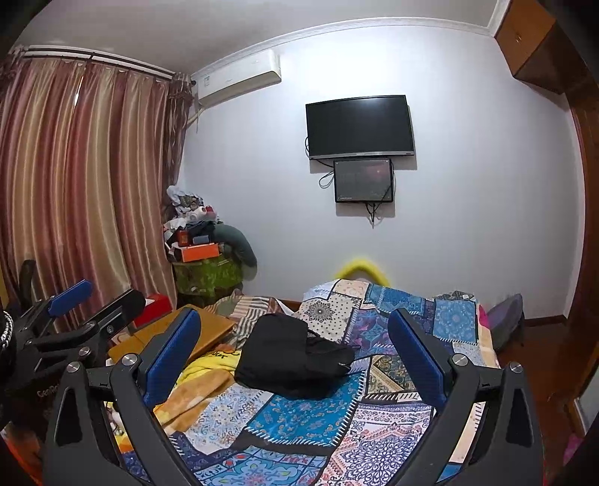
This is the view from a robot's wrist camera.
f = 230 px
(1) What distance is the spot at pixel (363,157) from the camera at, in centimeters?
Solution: 136.7 centimeters
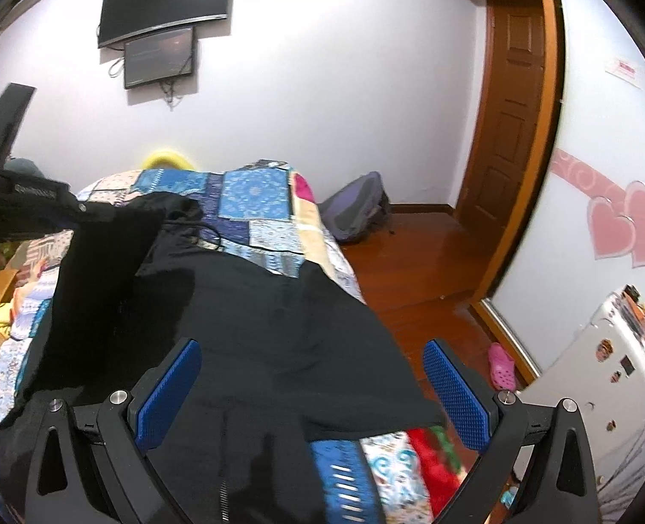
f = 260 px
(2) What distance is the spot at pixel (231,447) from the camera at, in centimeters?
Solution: 15.9 centimeters
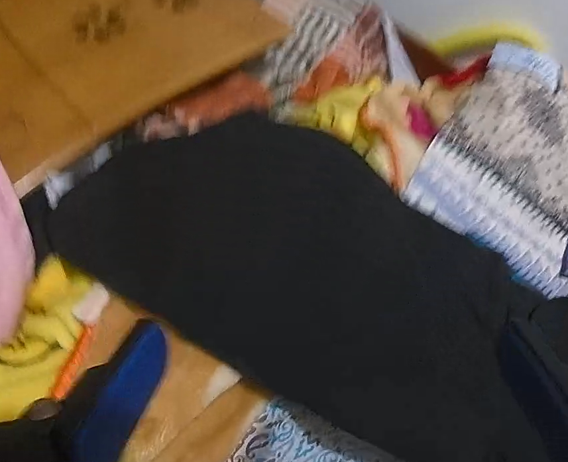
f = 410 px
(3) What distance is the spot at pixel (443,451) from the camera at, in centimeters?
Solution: 21.4 centimeters
